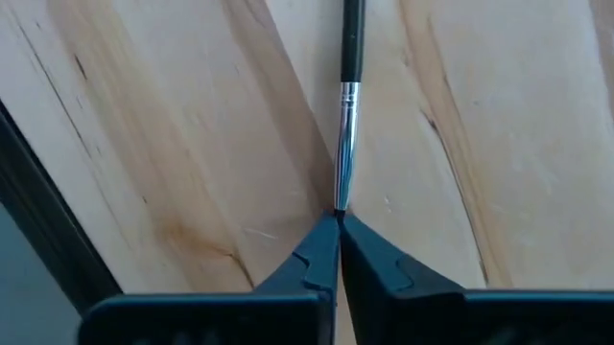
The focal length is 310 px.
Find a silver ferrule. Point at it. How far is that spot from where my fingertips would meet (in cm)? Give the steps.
Where the fingertips would meet: pixel (343, 225), depth ≈ 10.9 cm
Silver ferrule: pixel (350, 87), depth ≈ 9.6 cm
Ahead = object depth - fingertip depth = 9.6 - 10.9 = -1.3 cm
Right of the fingertips ≈ 0.1 cm
Down from the fingertips ≈ -4.5 cm
Straight-line distance = √(ahead² + right² + down²) = √((-1.3)² + 0.1² + (-4.5)²) = 4.7 cm
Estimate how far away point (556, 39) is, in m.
0.09
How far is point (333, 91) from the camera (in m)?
0.10
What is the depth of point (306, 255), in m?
0.07
